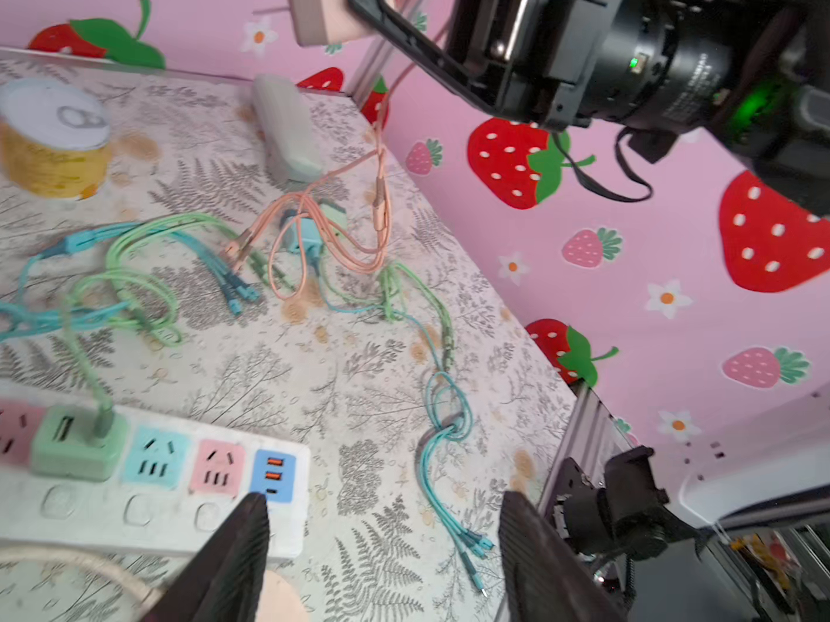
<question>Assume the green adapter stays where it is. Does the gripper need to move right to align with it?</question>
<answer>no</answer>
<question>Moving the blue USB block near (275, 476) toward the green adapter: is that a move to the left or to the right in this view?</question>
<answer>left</answer>
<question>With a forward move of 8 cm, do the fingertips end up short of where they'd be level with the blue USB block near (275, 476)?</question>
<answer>yes</answer>
